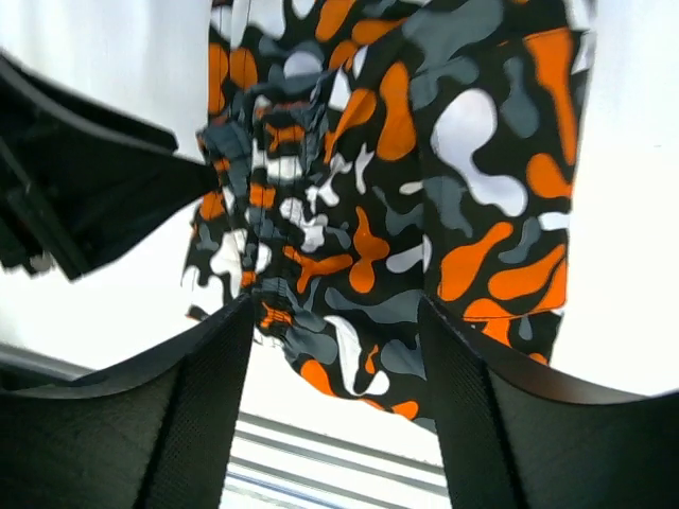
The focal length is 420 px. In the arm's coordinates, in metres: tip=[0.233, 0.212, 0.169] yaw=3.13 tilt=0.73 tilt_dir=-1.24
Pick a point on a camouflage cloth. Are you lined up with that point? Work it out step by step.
Camouflage cloth: pixel (389, 140)
Where the gripper would land if lowered vertically: (382, 256)
Error right in the picture ~ 0.001 m
Error up in the picture ~ 0.064 m
Picture right, in the arm's axes = (cos(yaw), sin(yaw)) = (cos(3.13), sin(3.13)) = (-1.000, 0.012)
Picture up, in the arm's axes = (-sin(yaw), cos(yaw)) = (-0.012, -1.000)
Move = error right * picture right + error up * picture up = 0.001 * (-1.000, 0.012) + 0.064 * (-0.012, -1.000) = (-0.002, -0.064) m
Target = tip + move = (0.233, 0.212) + (-0.002, -0.064) = (0.231, 0.148) m
Length of the move = sqrt((-0.002)**2 + (-0.064)**2) = 0.064 m
Lined up (within 0.02 m)? 0.064 >= 0.02, so no
